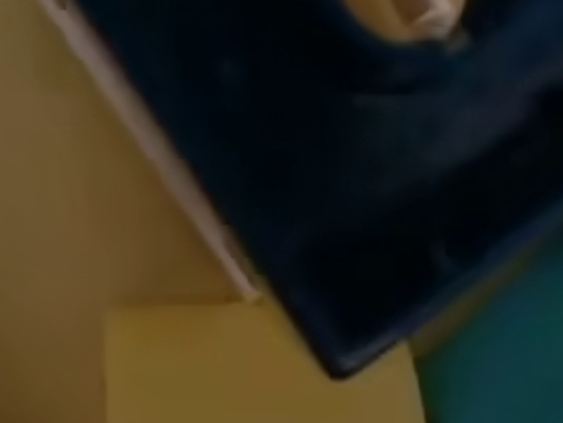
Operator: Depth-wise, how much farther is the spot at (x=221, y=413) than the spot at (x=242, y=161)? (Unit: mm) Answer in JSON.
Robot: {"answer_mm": 36}
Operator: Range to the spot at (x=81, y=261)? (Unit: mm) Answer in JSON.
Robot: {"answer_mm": 90}
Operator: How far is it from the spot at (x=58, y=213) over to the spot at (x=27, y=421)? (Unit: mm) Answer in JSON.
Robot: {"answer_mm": 24}
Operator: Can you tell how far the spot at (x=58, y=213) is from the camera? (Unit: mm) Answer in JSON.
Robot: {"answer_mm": 90}
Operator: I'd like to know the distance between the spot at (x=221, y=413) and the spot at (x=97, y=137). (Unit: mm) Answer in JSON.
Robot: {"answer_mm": 34}
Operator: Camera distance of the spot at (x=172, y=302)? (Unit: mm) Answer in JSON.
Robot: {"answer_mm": 92}
